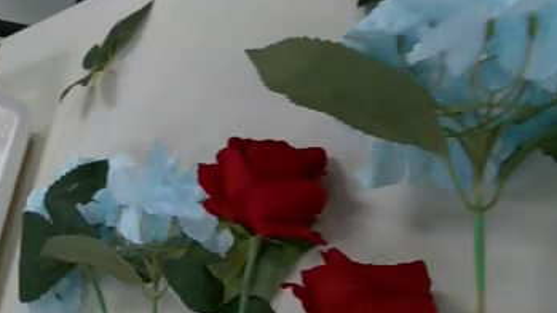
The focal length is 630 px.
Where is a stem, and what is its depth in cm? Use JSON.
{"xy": [254, 246], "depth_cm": 43.2}
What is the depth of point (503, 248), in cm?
33.0
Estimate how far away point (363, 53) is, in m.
0.29
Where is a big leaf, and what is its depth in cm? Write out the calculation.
Location: (358, 90)
Edges: (261, 50), (437, 123)
Size in the image = sqrt((437 - 261)^2 + (123 - 50)^2) = 191 px
Actual size ≈ 9.7 cm
Depth = focal length * actual size / size in the image = 630 * 9.7 / 191 = 32.0 cm
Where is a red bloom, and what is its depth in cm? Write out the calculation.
Location: (259, 186)
Edges: (200, 183), (326, 193)
Size in the image = sqrt((326 - 200)^2 + (193 - 183)^2) = 126 px
Actual size ≈ 8.4 cm
Depth = focal length * actual size / size in the image = 630 * 8.4 / 126 = 42.0 cm
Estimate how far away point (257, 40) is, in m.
0.54
